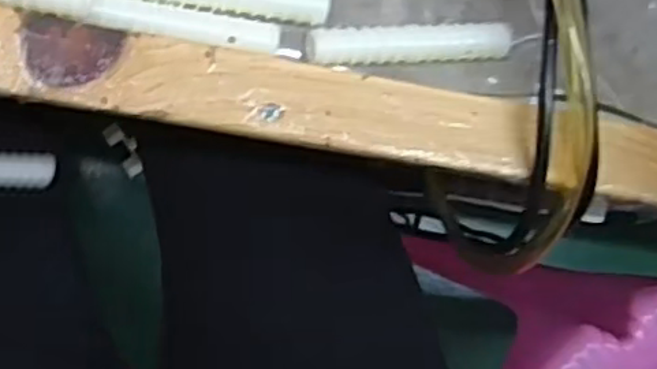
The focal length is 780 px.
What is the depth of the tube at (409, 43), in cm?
30.4
